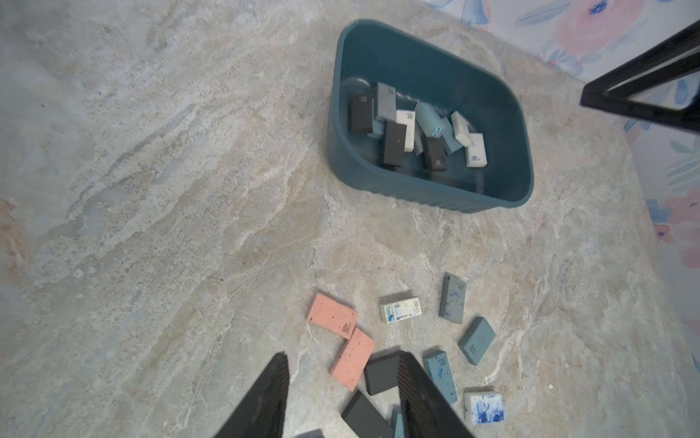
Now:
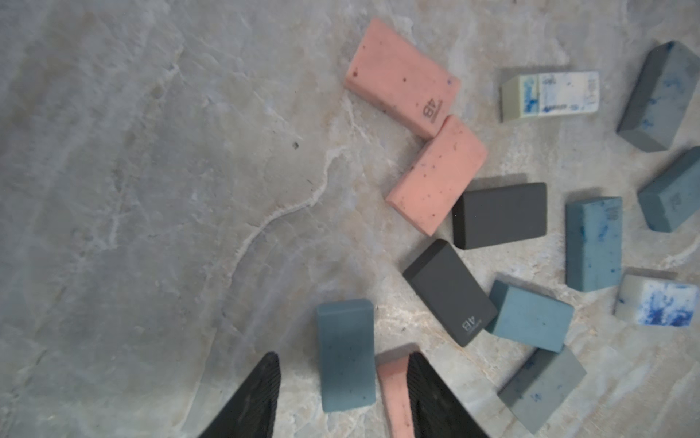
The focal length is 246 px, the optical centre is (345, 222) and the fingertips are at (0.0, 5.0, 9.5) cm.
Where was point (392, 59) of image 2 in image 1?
[326, 309]
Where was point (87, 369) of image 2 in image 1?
out of view
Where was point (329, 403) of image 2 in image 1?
out of view
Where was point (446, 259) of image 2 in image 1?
[361, 404]
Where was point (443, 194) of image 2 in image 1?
[355, 368]
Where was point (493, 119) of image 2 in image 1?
[377, 321]
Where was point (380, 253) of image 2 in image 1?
[328, 404]
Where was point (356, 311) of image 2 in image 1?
out of view
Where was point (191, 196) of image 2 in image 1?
[230, 389]
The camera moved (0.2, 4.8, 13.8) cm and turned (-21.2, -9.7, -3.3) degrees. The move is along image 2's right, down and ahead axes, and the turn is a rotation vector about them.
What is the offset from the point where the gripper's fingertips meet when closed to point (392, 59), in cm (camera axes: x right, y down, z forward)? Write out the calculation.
Match in image 1: (326, 309)
Lens distortion: small, but non-square pixels can throw off triangulation
Depth ≈ 9.6 cm
Right of the camera ≈ 1.8 cm
Down from the camera ≈ -6.0 cm
From the fingertips = (right, down, depth) − fingertips = (1.8, -6.0, 9.6) − (0.0, 5.0, 9.5) = (1.8, -11.0, 0.1) cm
Between the fingers? no
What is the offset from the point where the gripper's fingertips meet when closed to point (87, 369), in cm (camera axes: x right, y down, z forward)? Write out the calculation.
Match in image 1: out of view, so can't triangulate
Depth ≈ 9.8 cm
Right of the camera ≈ -10.3 cm
Down from the camera ≈ 5.5 cm
From the fingertips = (right, down, depth) − fingertips = (-10.3, 5.5, 9.8) − (0.0, 5.0, 9.5) = (-10.3, 0.5, 0.3) cm
Between the fingers? no
